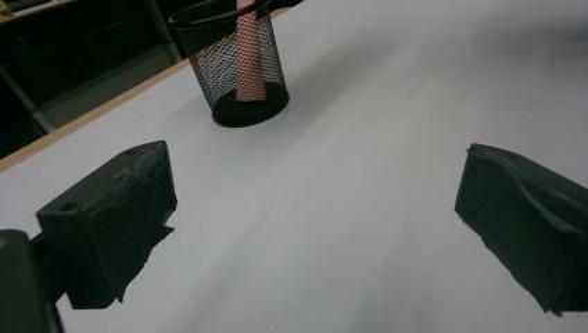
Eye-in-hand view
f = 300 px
Depth of the surface at column 426, row 251 from the viewer?
Answer:
15.8 centimetres
Tell me the distance from the viewpoint to the surface at column 388, row 236.
Answer:
17.0 centimetres
From the camera's point of view, is the surface at column 76, row 42 or the surface at column 408, row 56 farther away?
Answer:
The surface at column 76, row 42
How far from the camera would you say the surface at column 298, row 239 is?
Answer:
18.1 centimetres
